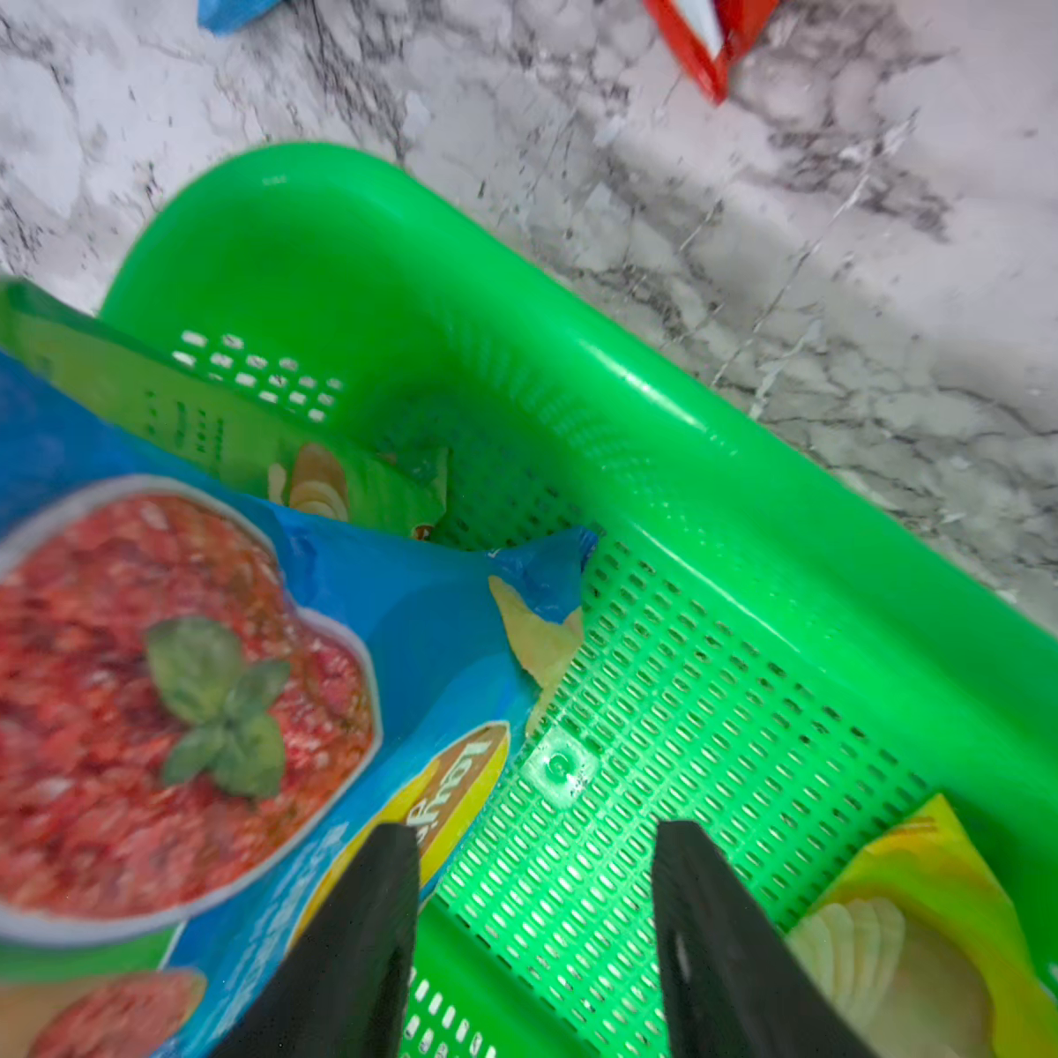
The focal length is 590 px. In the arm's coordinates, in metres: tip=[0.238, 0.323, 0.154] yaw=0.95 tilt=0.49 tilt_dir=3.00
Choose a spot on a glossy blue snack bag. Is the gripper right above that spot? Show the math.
Glossy blue snack bag: at (66, 696)
Going straight down, the gripper lands at: (609, 651)
Error right in the picture ~ -0.052 m
Error up in the picture ~ 0.031 m, ignoring height (the point only appears below the landing spot because of the viewpoint)
Picture right, in the arm's axes = (cos(yaw), sin(yaw)) = (cos(0.95), sin(0.95)) = (0.582, 0.813)
Picture up, in the arm's axes = (-sin(yaw), cos(yaw)) = (-0.813, 0.582)
Move = error right * picture right + error up * picture up = -0.052 * (0.582, 0.813) + 0.031 * (-0.813, 0.582) = (-0.055, -0.024) m
Goal = tip + move = (0.238, 0.323) + (-0.055, -0.024) = (0.183, 0.299) m
Length of the move = sqrt((-0.055)**2 + (-0.024)**2) = 0.060 m
Lined up (within 0.02 m)? 0.060 >= 0.02, so no
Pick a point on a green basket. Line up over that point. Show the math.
Green basket: at (800, 681)
Going straight down, the gripper lands at: (609, 651)
Error right in the picture ~ 0.070 m
Error up in the picture ~ -0.005 m
Picture right, in the arm's axes = (cos(yaw), sin(yaw)) = (cos(0.95), sin(0.95)) = (0.582, 0.813)
Picture up, in the arm's axes = (-sin(yaw), cos(yaw)) = (-0.813, 0.582)
Move = error right * picture right + error up * picture up = 0.070 * (0.582, 0.813) + (-0.005) * (-0.813, 0.582) = (0.045, 0.054) m
Goal = tip + move = (0.238, 0.323) + (0.045, 0.054) = (0.283, 0.377) m
Length of the move = sqrt(0.045**2 + 0.054**2) = 0.070 m
Lined up before moving (within 0.02 m)? 0.070 >= 0.02, so no
